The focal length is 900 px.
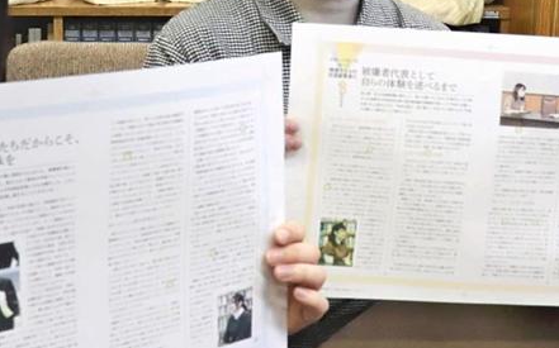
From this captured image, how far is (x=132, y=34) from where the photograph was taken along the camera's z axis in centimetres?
339

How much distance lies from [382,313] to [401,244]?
14 centimetres

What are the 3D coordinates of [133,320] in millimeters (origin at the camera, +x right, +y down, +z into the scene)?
(-130, 131, 803)

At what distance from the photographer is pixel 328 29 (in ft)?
3.27

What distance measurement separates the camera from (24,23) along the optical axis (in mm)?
3280

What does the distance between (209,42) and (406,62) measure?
0.56 metres

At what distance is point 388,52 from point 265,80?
19cm

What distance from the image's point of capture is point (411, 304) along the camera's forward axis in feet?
3.86

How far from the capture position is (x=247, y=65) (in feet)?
2.82

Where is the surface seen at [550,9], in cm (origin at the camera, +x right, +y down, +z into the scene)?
(97, -60, 336)

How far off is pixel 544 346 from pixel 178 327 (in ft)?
1.48

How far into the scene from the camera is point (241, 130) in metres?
0.86

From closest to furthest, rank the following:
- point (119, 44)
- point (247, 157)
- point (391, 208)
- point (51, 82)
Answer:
point (51, 82), point (247, 157), point (391, 208), point (119, 44)

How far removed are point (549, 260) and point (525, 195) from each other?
82 mm

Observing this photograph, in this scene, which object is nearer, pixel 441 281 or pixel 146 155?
pixel 146 155

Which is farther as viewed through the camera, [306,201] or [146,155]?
[306,201]

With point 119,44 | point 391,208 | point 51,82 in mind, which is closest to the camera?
point 51,82

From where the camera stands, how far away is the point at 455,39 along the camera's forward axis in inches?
40.1

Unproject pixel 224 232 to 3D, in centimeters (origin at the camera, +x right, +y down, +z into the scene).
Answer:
(-5, 6, 86)

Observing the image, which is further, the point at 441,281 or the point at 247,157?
the point at 441,281

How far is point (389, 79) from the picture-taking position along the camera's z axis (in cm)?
101

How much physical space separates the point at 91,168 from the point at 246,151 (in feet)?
0.56

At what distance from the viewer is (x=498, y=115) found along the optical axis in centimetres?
103
